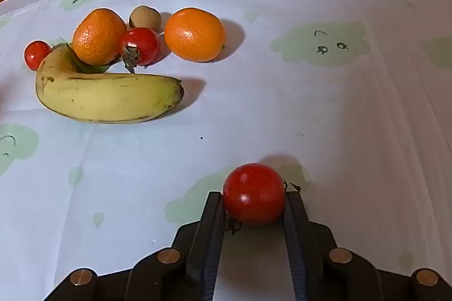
(1) Suppose the image is a map with north at the top. Is the small brown fruit at (145, 15) north of the banana?
Solution: yes
(2) If y coordinates were measured upward from the bottom edge of the photo, which of the banana or the red tomato at (255, 189) would have the larger y?
Solution: the banana
(3) In image coordinates where x increases rightward, what sign, negative or positive, does the horizontal displacement from the small brown fruit at (145, 15) to the red tomato at (255, 189) have?
Solution: positive
(4) If an outpainting tool extended the scene outward past the banana, away from the red tomato at (255, 189), which border would grow, left or right?
Solution: left
(5) If the two were slid sideways, each keeping its distance from the camera, until they overlapped in the picture, which of the red tomato at (255, 189) or the small brown fruit at (145, 15) would be on top?
Solution: the red tomato
(6) If the photo were rotated 180 degrees, would the banana be to the right or left of the orange fruit at (194, 35)?
Solution: right
